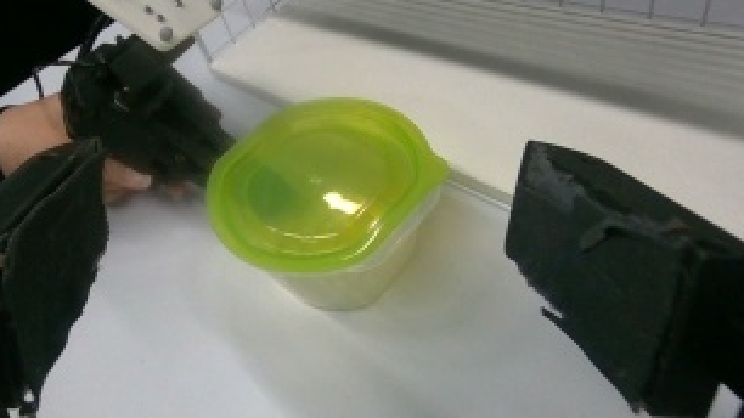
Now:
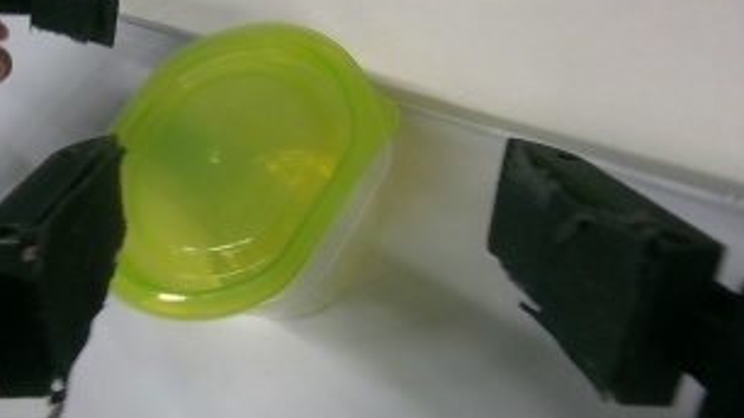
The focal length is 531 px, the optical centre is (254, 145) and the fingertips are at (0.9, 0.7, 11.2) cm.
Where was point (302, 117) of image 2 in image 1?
[376, 165]
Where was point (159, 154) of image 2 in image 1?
[264, 171]
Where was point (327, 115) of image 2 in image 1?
[393, 168]
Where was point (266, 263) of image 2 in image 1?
[328, 252]
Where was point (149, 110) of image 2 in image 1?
[261, 142]
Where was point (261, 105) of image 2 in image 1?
[346, 153]
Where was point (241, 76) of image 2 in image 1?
[334, 132]
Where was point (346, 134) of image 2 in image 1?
[410, 179]
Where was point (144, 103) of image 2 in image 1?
[258, 137]
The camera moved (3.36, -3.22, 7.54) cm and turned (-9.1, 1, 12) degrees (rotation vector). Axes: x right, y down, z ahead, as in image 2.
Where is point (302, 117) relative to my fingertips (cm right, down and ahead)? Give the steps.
Same point in image 1: (376, 165)
Lens distortion: small
Without the rotation = (376, 165) rotated by (9.1, -1, -12) degrees = (360, 56)
Parallax in y = 56 − 117 = -61 px
Pixels from centre = 56 − 145 = -89 px
Depth = (focal length × move down − pixels from centre × move ahead) / parallax = (531 × (-3.22) − (-89) × 7.54) / (-61) = (-1709.82 − (-671.06)) / (-61) = -1038.76 / (-61) = 17.0 cm
Right of the camera = (x − centre x) × depth / focal length = (302 − 254) × 17.0 / 531 = 1.5 cm
Down from the camera = (y − centre y) × depth / focal length = (117 − 145) × 17.0 / 531 = -0.9 cm
Offset = (right, down, depth) − fingertips = (1.5, -0.9, 17.0) − (0.9, 0.7, 11.2) = (0.6, -1.6, 5.8) cm
If I closed now, would that point be between the fingertips? no
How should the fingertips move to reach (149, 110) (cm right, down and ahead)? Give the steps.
Same point in image 1: (261, 142)
Lens distortion: small
Without the rotation = (261, 142) rotated by (9.1, -1, -12) degrees = (242, 57)
Parallax in x = 242 − 149 = 93 px
Pixels from centre = 242 − 254 = -12 px
Depth = (focal length × move right − pixels from centre × move ahead) / parallax = (531 × 3.36 − (-12) × 7.54) / 93 = (1784.16 − (-90.48)) / 93 = 1874.64 / 93 = 20.2 cm
Right of the camera = (x − centre x) × depth / focal length = (149 − 254) × 20.2 / 531 = -4.0 cm
Down from the camera = (y − centre y) × depth / focal length = (110 − 145) × 20.2 / 531 = -1.3 cm
Offset = (right, down, depth) − fingertips = (-4.0, -1.3, 20.2) − (0.9, 0.7, 11.2) = (-4.9, -2.0, 9.0) cm
If I closed now, would that point be between the fingertips? no
